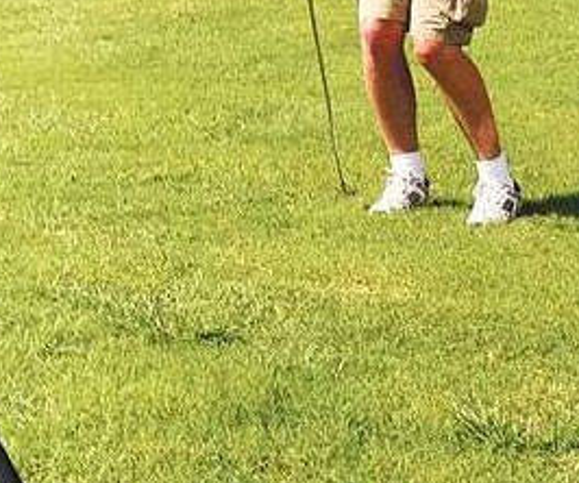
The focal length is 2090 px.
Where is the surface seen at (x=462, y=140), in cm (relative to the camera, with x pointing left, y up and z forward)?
(-83, 49, 1009)

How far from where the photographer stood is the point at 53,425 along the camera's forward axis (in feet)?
17.3

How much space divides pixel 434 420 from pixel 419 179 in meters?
3.06

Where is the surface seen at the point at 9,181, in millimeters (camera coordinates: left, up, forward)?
(1197, 255, 8880)

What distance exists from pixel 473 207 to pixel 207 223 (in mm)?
1070

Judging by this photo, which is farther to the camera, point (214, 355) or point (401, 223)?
point (401, 223)

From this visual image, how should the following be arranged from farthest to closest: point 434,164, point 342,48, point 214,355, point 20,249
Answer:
point 342,48, point 434,164, point 20,249, point 214,355

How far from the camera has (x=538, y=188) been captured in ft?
29.5

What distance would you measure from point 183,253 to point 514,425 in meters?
2.27

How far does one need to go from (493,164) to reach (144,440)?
10.9 feet

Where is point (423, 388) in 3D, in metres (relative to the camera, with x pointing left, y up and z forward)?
(-0.36, -0.40, 5.72)

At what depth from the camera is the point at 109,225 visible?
796cm

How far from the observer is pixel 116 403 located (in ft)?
17.9

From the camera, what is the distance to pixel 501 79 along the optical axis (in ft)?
41.3

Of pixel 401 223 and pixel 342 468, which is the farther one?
pixel 401 223

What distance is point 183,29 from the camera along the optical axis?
50.0ft

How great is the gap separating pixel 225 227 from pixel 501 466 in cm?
301

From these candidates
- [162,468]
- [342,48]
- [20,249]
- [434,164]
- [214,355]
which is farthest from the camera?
[342,48]

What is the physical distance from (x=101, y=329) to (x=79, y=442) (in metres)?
1.12

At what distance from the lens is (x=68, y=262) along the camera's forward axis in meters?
7.21

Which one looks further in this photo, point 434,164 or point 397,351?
point 434,164

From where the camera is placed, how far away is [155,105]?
37.2 feet

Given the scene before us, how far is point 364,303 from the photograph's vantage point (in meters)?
6.66
